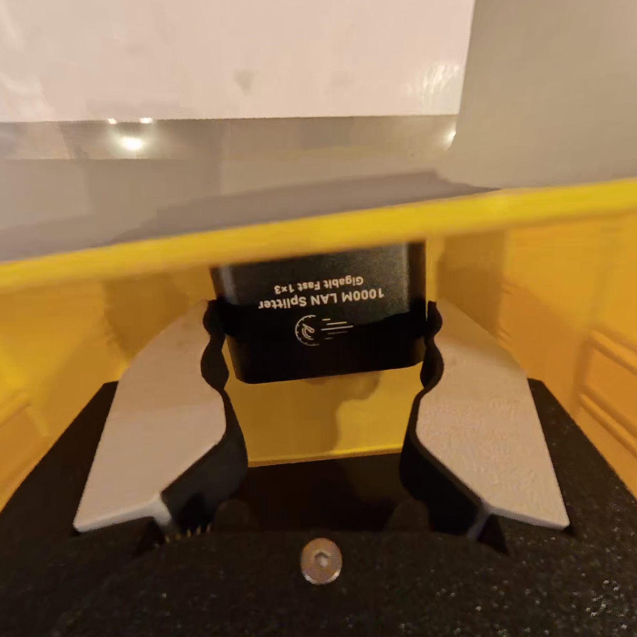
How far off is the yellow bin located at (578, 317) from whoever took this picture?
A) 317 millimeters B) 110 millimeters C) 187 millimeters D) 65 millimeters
B
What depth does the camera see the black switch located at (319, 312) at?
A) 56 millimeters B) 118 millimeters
B
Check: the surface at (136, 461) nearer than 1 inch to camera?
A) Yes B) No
B
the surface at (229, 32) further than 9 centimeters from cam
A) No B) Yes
B
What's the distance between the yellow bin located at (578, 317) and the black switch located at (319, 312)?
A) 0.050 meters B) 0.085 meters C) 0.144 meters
B
